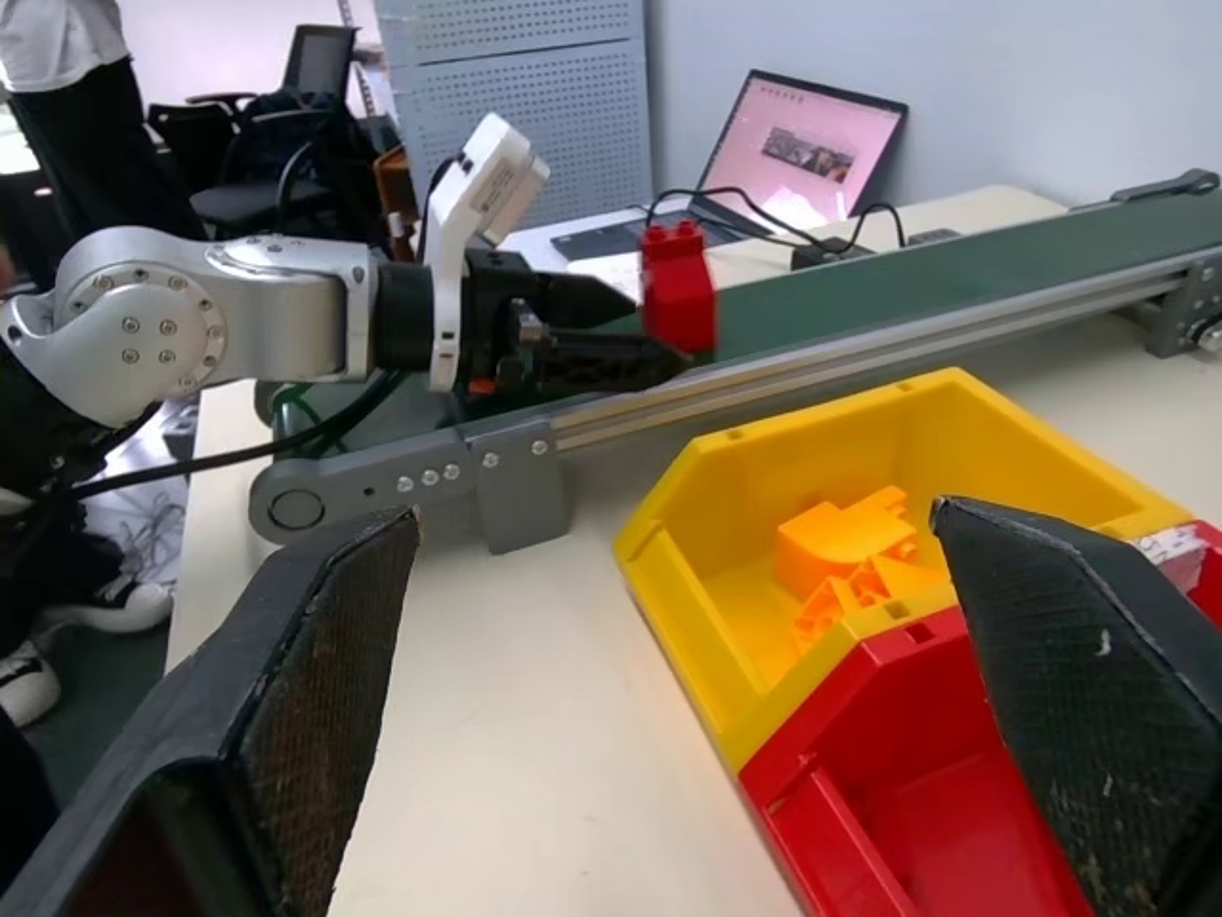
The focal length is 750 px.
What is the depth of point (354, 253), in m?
0.319
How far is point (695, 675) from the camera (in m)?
0.273
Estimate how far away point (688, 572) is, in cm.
29.3
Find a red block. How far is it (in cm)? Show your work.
Location: (676, 285)
Endpoints: (642, 286), (713, 286)
Size in the image = 713 - 642 = 71 px
True size ~ 3.5 cm
Distance from the camera = focal length * true size / size in the image = 750 * 3.5 / 71 = 37.0 cm
